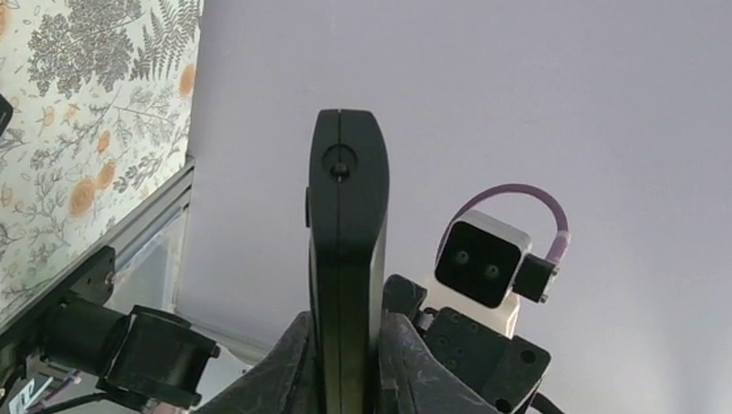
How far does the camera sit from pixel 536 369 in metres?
0.26

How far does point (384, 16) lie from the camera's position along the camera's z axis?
65.9cm

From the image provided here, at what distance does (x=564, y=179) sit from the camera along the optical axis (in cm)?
70.2

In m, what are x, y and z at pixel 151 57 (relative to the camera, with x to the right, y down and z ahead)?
(-0.215, -0.149, 0.575)

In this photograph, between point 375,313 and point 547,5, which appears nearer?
point 375,313

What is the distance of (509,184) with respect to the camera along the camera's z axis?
70.2 centimetres

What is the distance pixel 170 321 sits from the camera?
49.9 centimetres

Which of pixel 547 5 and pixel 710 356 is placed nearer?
pixel 547 5

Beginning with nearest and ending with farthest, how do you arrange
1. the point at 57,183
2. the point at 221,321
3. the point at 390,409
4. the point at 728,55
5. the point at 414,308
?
the point at 390,409 < the point at 414,308 < the point at 57,183 < the point at 728,55 < the point at 221,321

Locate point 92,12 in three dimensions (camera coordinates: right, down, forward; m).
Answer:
(-0.217, -0.154, 0.457)

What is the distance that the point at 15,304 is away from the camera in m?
0.47

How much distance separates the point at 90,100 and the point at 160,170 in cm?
19.9

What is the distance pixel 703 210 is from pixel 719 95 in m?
0.14

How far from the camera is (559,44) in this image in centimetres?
63.7

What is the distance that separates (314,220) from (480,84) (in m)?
0.62

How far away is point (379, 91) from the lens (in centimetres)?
69.7

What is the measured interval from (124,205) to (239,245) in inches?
9.53

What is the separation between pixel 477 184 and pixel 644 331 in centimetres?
32.1

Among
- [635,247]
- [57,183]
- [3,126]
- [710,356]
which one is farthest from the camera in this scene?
[710,356]

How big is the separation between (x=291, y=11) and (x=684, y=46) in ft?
1.42

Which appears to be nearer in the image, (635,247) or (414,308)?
(414,308)

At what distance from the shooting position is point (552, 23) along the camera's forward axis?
0.63 metres

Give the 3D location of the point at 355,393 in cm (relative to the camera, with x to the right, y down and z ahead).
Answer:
(-0.2, 3.6, 10.5)
